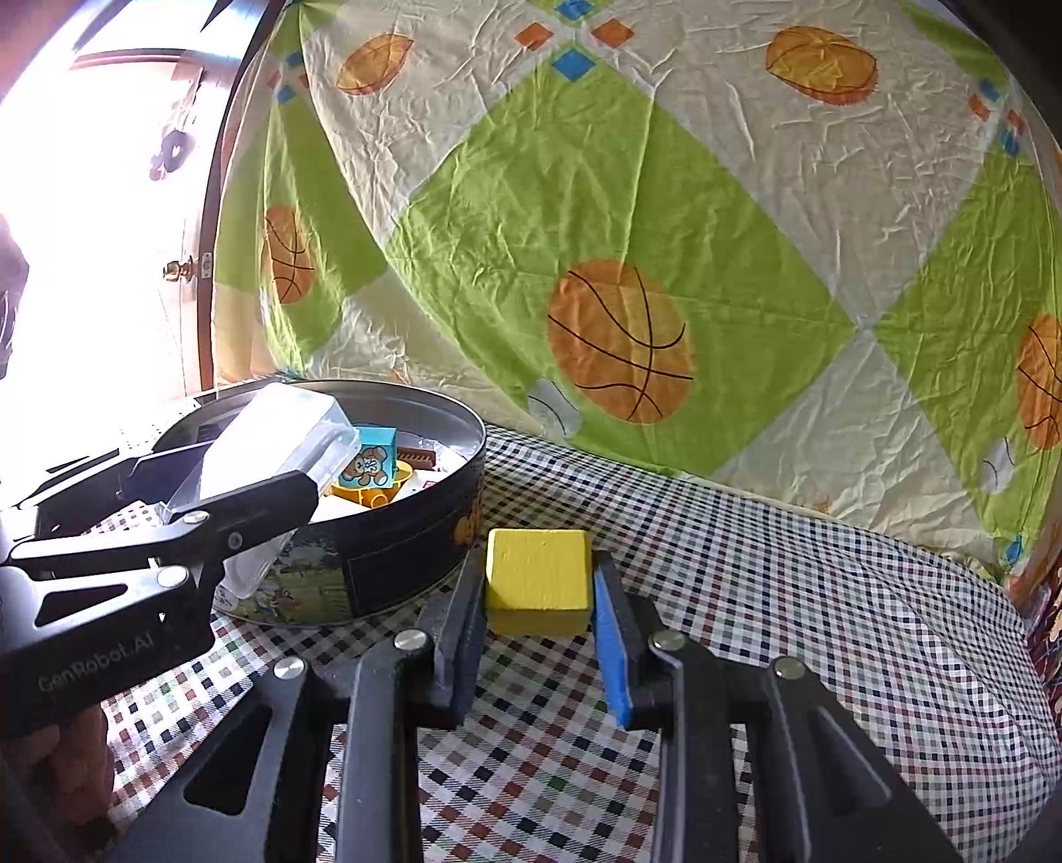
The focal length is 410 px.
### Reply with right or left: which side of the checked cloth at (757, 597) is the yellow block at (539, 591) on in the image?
left

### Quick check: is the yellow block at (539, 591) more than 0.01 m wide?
Yes.

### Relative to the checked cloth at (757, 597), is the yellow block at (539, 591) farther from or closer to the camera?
closer

